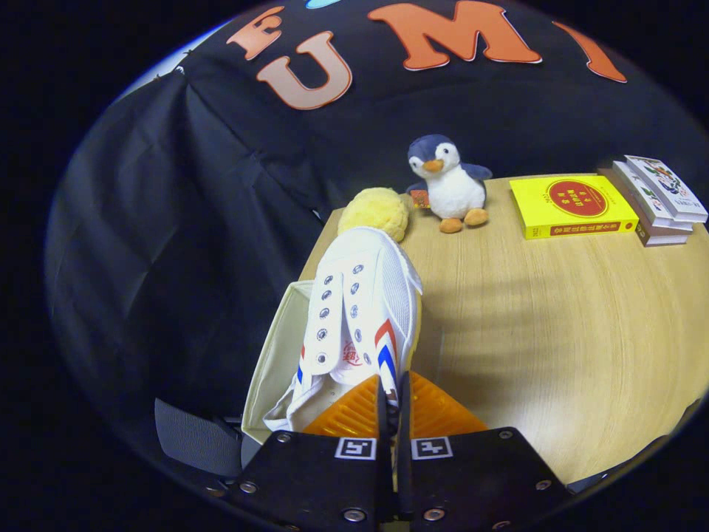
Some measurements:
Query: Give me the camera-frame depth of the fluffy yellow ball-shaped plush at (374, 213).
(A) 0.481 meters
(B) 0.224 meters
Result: A
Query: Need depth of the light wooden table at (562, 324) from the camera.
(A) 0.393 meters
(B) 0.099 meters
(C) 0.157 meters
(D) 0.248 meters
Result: D
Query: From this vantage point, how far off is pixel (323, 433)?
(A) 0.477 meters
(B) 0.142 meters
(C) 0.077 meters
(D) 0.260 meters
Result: C
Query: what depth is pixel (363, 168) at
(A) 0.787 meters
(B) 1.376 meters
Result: A
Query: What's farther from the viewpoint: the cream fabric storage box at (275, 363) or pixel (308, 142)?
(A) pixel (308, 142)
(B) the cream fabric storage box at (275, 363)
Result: A
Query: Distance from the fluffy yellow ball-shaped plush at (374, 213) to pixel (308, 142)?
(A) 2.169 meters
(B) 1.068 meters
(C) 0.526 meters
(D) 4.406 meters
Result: C
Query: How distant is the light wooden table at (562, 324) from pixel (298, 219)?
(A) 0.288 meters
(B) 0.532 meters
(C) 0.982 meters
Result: C
